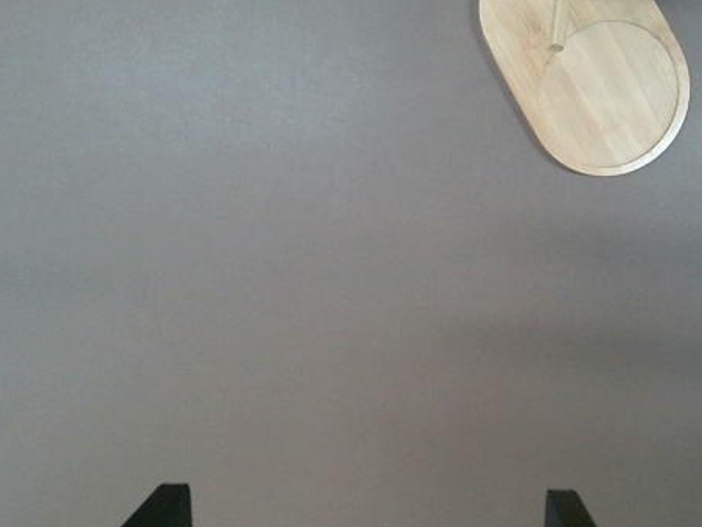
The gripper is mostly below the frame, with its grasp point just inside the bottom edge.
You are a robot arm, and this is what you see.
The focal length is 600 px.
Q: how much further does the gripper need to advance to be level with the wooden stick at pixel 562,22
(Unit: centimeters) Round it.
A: 22 centimeters
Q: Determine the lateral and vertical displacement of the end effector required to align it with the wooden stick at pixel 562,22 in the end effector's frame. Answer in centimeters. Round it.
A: 10 centimeters right, then 21 centimeters up
